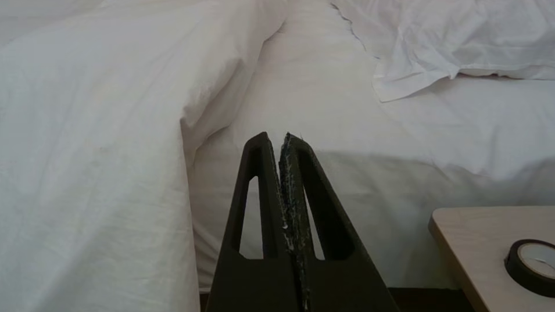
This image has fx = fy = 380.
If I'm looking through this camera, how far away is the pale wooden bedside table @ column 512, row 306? Approx. 34.0 cm.
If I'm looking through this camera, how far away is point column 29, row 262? Approx. 32.2 cm.
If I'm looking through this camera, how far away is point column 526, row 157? Approx. 48.0 cm.
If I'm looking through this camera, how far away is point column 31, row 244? Approx. 32.7 cm.
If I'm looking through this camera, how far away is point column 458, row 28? Approx. 53.2 cm.
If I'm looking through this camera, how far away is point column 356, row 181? Approx. 47.1 cm.
